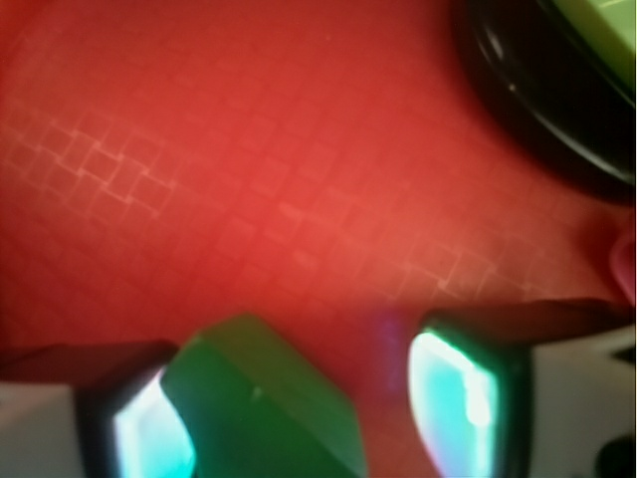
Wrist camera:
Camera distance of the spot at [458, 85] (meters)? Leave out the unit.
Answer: 0.076
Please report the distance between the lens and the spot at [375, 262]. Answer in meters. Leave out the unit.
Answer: 0.071
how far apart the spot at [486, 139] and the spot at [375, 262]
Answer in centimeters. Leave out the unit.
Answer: 3.9
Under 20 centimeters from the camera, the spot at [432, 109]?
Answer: Yes.
